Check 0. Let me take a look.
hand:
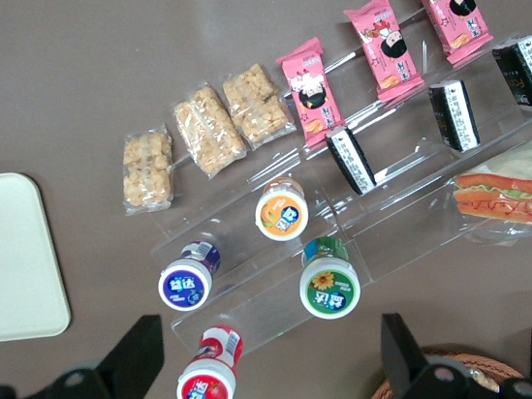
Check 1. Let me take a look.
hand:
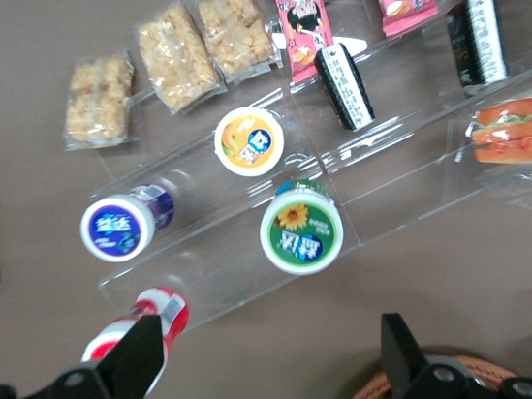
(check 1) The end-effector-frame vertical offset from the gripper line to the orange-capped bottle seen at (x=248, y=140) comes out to 73 millimetres up.
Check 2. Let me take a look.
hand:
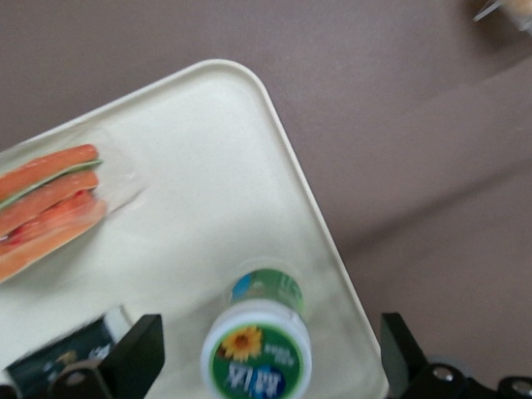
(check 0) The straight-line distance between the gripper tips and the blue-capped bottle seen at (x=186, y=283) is 275 millimetres.
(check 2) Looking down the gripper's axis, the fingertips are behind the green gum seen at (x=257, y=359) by 17 millimetres.
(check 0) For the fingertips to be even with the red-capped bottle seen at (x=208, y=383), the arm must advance 182 millimetres.
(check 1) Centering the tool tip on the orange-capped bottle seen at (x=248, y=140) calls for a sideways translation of 31 millimetres to the left.
